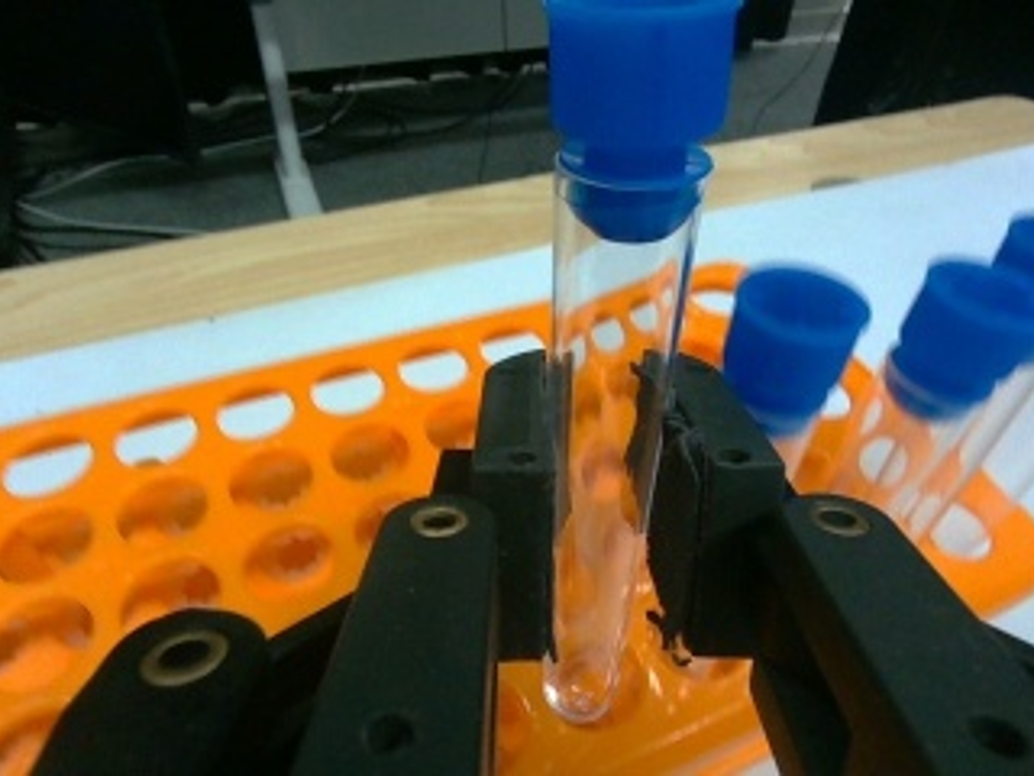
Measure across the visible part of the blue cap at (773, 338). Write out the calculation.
Real span ≈ 1.5 cm
Endpoints: (733, 318), (842, 373)
Span in pixels = √((842 - 733)² + (373 - 318)²) = 122 px
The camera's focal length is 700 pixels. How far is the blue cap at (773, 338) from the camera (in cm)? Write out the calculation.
Depth = focal length · real span / span in pixels = 700 · 1.5 / 122 = 8.6 cm
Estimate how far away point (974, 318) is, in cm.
8.8
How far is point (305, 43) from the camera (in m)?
1.443
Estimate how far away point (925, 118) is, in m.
0.499
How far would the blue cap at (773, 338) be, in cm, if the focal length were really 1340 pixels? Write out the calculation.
Depth = focal length · real span / span in pixels = 1340 · 1.5 / 122 = 16.5 cm
